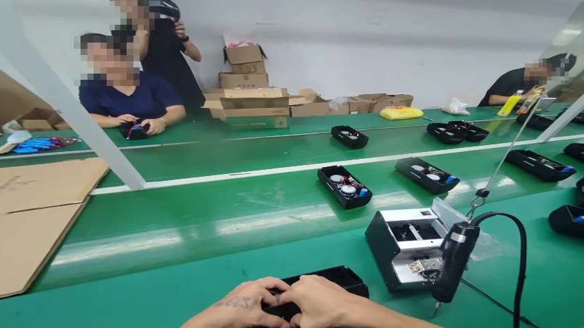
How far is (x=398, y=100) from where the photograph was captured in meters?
3.117

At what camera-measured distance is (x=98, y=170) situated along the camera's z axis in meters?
1.335

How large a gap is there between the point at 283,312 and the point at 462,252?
328 mm

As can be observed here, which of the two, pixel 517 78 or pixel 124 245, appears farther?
pixel 517 78

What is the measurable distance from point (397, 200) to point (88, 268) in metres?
0.884

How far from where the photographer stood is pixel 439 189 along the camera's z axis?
0.716 meters

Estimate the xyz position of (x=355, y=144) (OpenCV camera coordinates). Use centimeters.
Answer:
(31.4, -12.3, 106.2)

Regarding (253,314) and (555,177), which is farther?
(555,177)

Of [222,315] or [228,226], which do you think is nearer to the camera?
[222,315]

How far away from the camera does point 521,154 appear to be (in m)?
0.881

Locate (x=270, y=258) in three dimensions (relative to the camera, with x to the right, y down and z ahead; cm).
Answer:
(-5.3, 30.6, 49.3)

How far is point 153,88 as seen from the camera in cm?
147.4

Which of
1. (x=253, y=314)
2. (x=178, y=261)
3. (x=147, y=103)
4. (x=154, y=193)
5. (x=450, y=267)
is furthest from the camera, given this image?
(x=147, y=103)

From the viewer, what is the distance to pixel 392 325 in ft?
0.784

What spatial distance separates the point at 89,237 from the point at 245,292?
0.561m

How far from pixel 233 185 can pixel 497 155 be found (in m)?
1.224

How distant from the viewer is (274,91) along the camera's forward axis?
4.719 ft

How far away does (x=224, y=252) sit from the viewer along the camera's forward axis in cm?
52.2

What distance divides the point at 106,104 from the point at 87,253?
1.229 metres

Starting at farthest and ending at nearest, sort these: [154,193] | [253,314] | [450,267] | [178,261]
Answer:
[154,193] > [178,261] > [450,267] > [253,314]

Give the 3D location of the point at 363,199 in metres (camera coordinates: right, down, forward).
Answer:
(0.226, 0.150, 0.650)

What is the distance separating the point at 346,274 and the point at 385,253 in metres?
0.102

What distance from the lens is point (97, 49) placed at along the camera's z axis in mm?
1258
